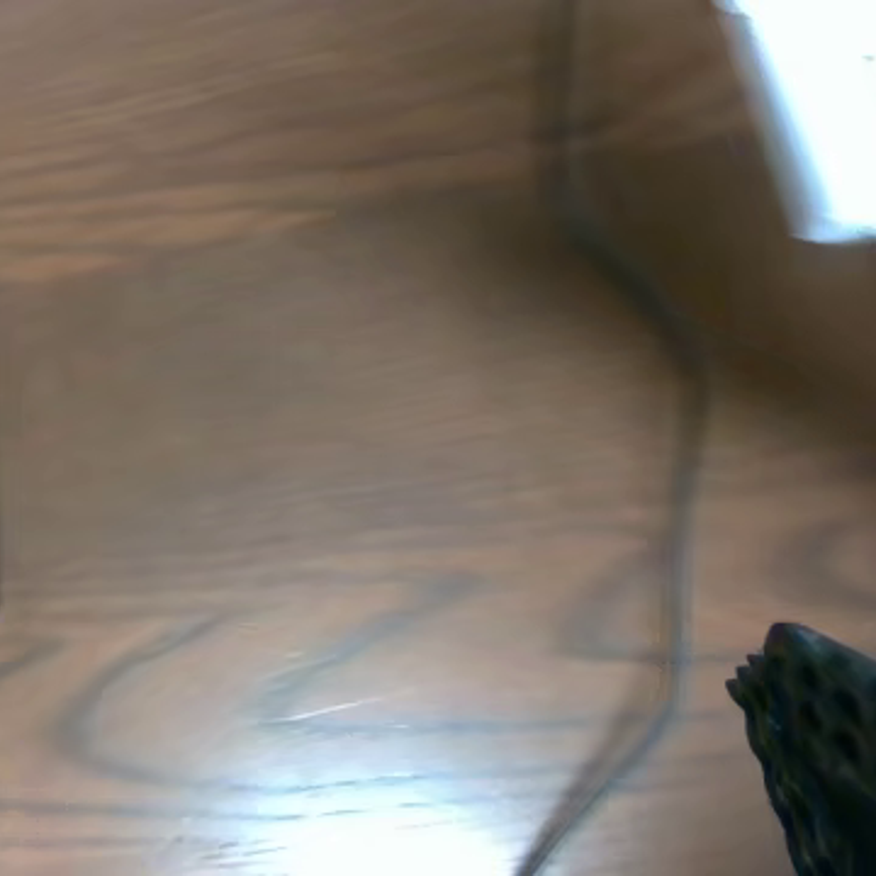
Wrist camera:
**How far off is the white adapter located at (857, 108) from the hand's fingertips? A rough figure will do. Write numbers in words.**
thirty-seven centimetres

